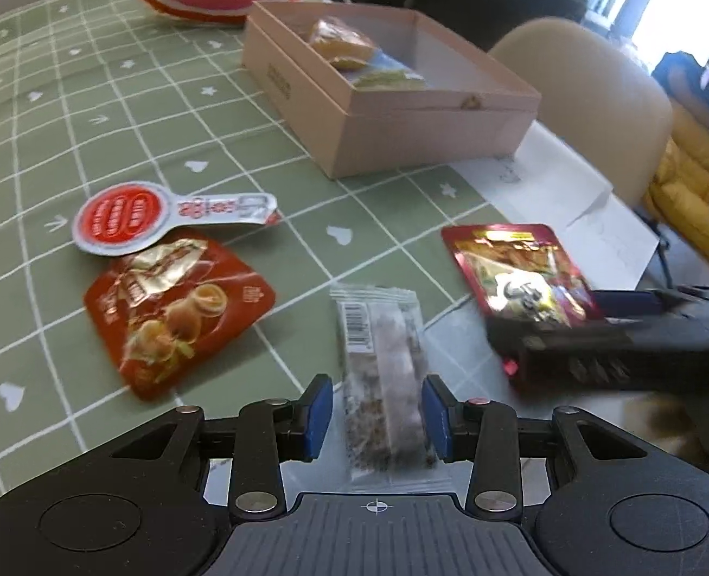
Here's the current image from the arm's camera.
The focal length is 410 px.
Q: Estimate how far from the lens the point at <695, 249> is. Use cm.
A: 132.3
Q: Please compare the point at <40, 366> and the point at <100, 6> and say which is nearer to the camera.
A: point at <40, 366>
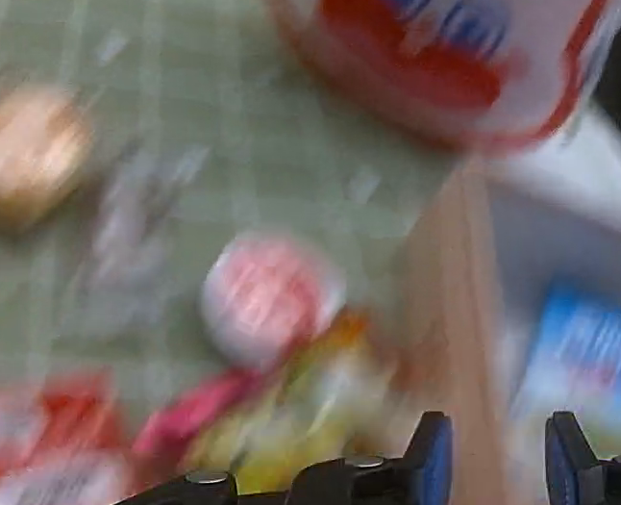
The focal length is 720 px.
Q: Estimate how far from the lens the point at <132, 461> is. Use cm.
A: 25.3
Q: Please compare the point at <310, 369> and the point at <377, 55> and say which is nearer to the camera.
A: point at <310, 369>
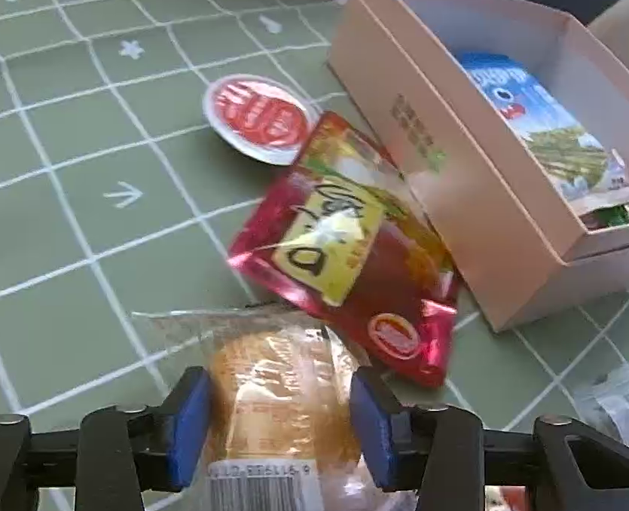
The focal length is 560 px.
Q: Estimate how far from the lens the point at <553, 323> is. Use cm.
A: 26.0
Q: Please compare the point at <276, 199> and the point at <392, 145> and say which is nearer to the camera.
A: point at <276, 199>
